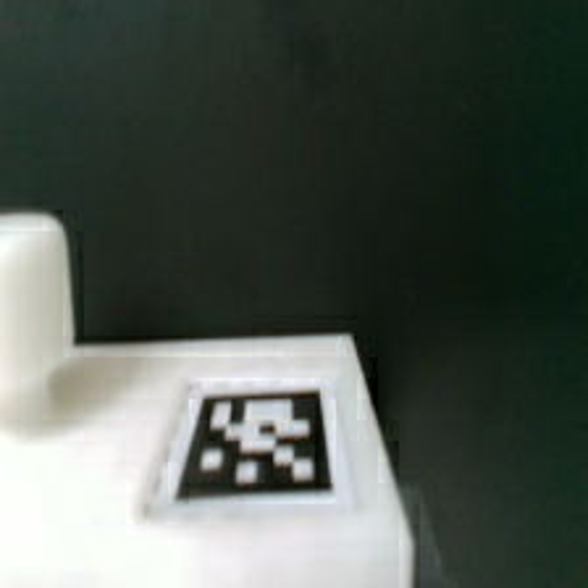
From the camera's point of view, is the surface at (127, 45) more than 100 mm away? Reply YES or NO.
NO
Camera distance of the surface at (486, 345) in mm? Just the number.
91
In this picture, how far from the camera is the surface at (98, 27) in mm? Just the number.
81
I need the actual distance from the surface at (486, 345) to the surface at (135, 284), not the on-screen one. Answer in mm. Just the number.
76
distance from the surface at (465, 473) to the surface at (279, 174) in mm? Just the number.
57
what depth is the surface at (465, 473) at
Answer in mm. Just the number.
96
